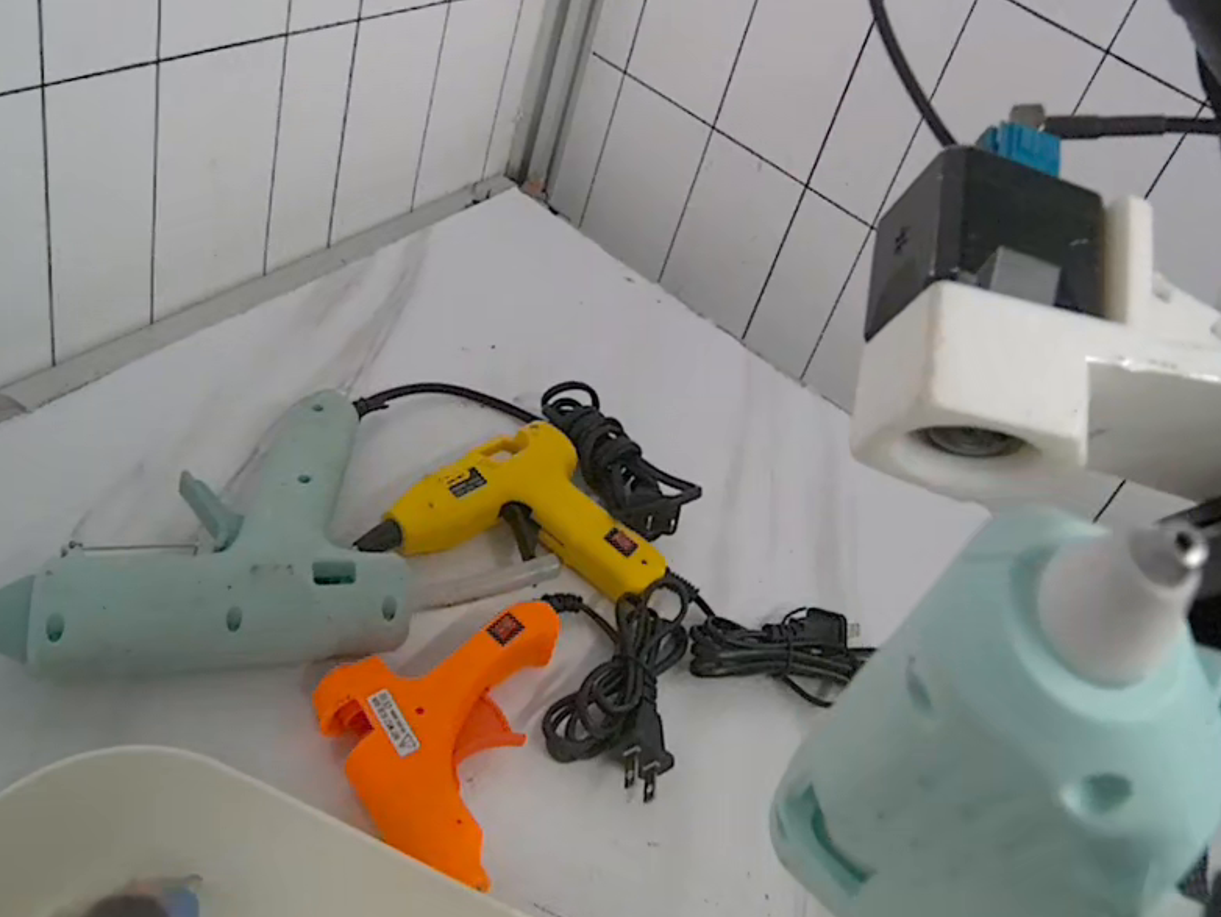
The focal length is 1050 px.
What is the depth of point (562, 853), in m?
0.420
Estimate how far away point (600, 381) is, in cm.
64.9
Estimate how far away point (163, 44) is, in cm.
50.6
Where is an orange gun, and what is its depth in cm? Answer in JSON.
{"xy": [430, 717], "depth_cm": 41.9}
